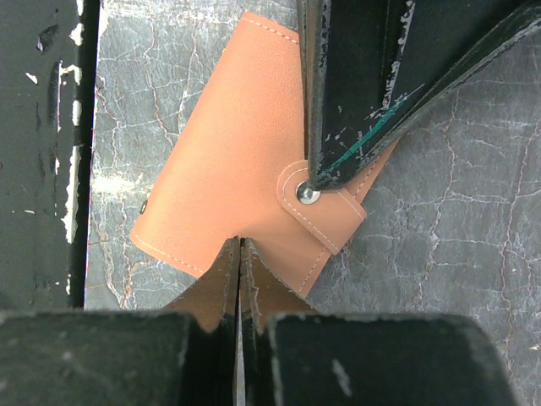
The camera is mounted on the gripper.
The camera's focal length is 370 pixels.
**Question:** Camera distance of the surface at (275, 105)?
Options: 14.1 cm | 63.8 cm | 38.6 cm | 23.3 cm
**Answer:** 14.1 cm

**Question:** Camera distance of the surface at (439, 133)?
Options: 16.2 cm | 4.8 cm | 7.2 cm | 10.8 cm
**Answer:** 16.2 cm

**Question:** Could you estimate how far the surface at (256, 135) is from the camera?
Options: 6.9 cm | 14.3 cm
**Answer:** 14.3 cm

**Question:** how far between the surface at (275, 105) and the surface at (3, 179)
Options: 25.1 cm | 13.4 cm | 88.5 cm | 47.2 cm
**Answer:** 13.4 cm

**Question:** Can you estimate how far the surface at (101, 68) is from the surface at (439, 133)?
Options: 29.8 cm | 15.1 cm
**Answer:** 15.1 cm

